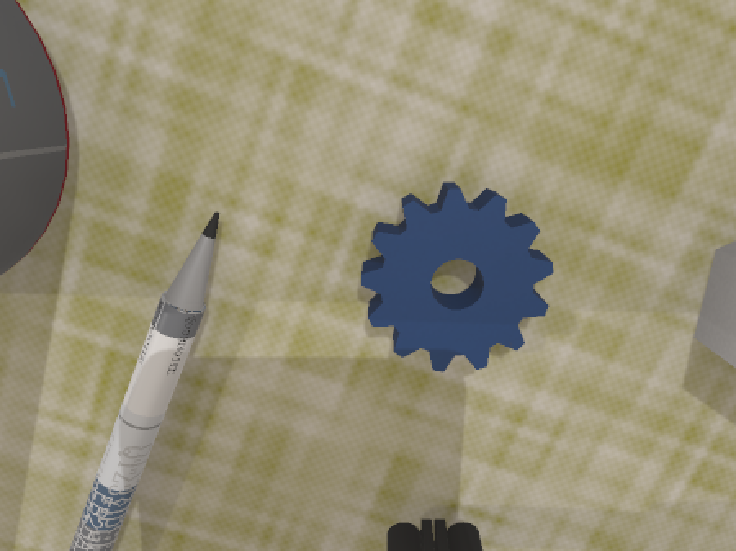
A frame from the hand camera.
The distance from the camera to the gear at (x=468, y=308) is 4.0 inches.
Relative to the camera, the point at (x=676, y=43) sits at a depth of 3.7 inches.
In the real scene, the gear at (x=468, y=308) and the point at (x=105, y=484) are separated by 3.2 inches, point to point.
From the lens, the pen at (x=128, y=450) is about 4.4 inches away.
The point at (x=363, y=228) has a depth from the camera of 4.2 inches.
